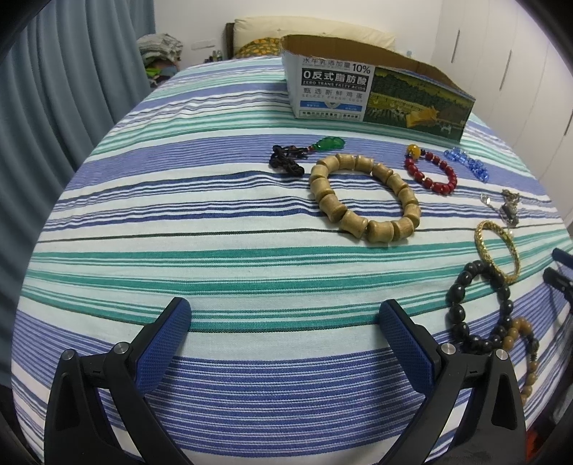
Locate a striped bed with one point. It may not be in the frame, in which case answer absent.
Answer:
177,222
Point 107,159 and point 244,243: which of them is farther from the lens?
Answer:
point 107,159
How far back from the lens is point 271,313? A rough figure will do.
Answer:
109 mm
